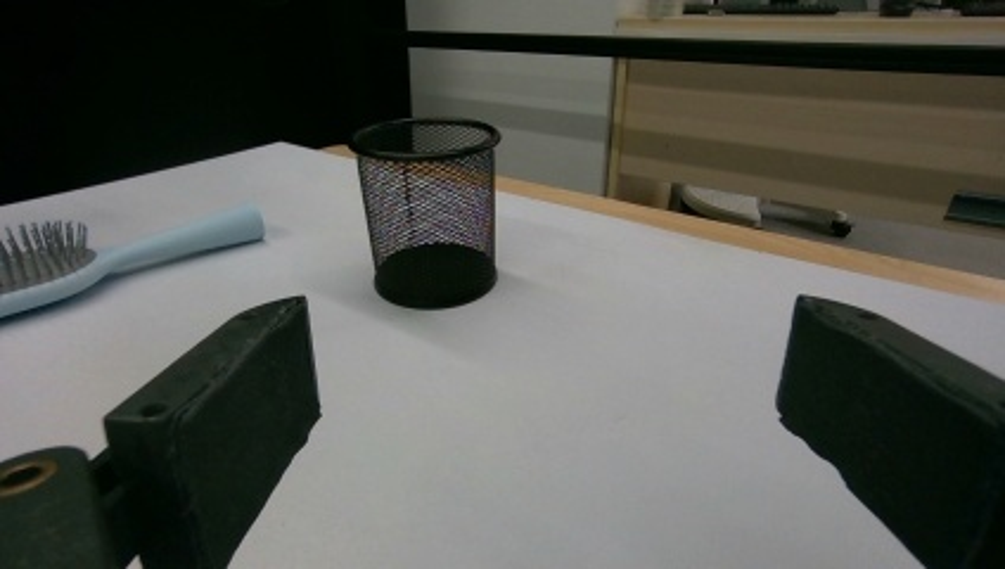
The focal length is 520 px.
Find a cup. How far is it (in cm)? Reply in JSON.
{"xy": [423, 157], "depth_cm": 27.4}
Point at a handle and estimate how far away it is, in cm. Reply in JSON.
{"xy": [235, 226], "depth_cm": 39.5}
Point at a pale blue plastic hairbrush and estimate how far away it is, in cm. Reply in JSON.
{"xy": [50, 266], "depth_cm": 34.8}
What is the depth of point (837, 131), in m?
1.18
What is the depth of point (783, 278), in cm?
35.0
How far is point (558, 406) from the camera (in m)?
0.24
